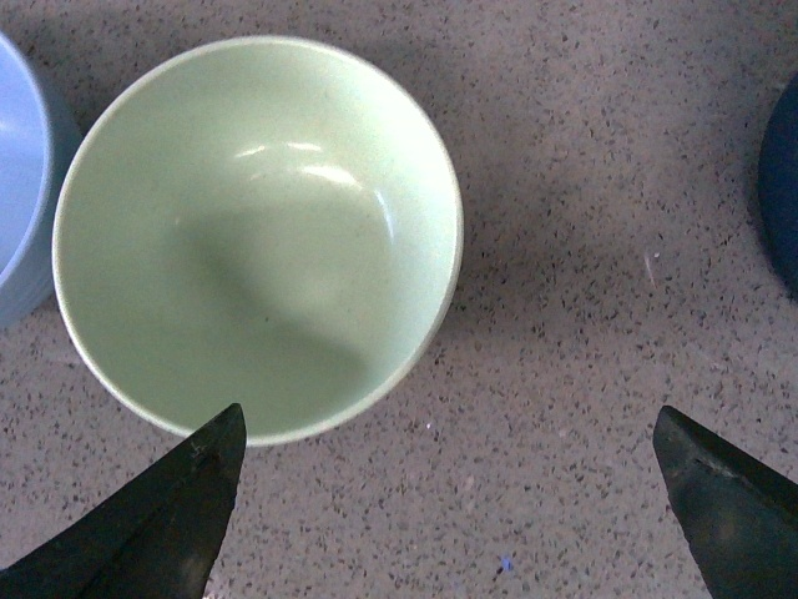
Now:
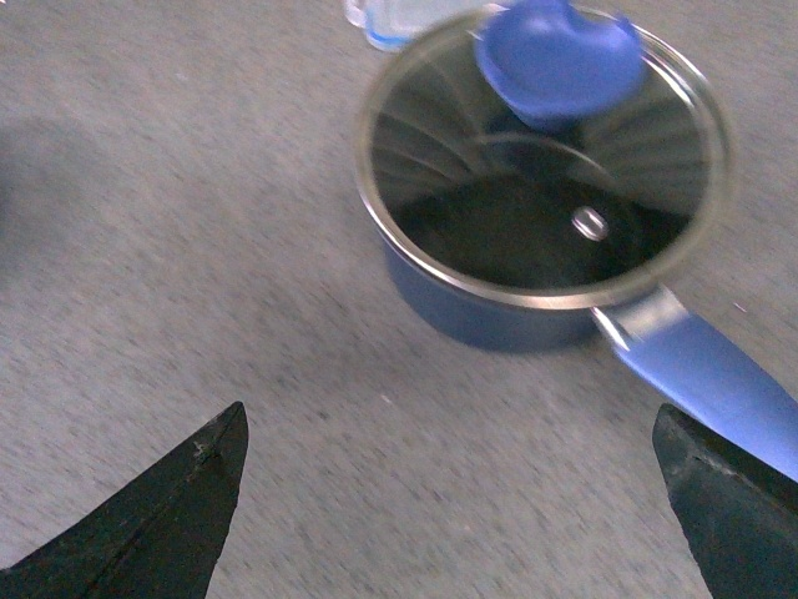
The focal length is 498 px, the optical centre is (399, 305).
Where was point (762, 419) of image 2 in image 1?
out of view
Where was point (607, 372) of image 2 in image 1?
out of view
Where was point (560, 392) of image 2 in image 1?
out of view
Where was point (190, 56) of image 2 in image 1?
out of view
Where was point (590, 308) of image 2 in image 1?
out of view
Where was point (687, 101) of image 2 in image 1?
out of view
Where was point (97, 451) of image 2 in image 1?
[363, 544]
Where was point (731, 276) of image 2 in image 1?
out of view
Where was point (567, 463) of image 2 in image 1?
out of view
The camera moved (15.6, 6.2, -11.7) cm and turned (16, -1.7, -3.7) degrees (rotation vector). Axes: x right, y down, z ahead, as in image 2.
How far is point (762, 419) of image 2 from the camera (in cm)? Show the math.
Same point in image 1: out of view, so can't triangulate
Depth by eye ≈ 16.9 cm
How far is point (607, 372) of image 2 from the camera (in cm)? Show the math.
Same point in image 1: out of view, so can't triangulate
Depth by eye ≈ 27.4 cm
